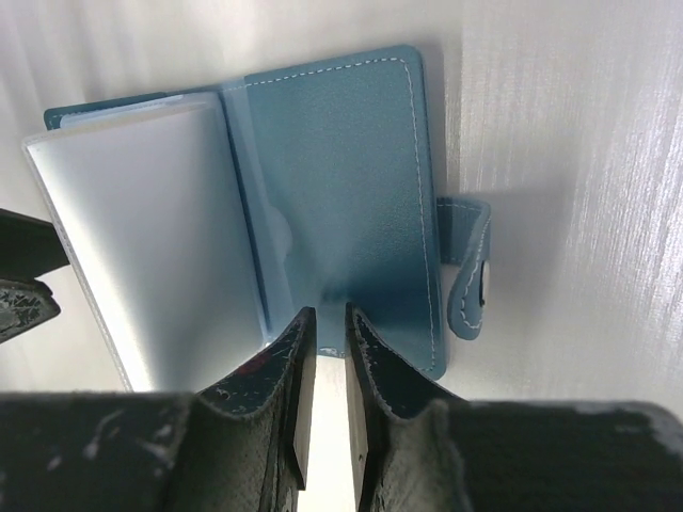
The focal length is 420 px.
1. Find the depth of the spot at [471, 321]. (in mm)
126 mm
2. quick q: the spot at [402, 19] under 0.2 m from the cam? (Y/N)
Y
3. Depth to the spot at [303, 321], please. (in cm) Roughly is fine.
12 cm
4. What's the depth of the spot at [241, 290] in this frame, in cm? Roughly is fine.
16 cm
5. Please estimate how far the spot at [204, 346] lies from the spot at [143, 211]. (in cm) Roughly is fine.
5 cm
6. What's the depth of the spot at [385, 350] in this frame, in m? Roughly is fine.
0.10 m
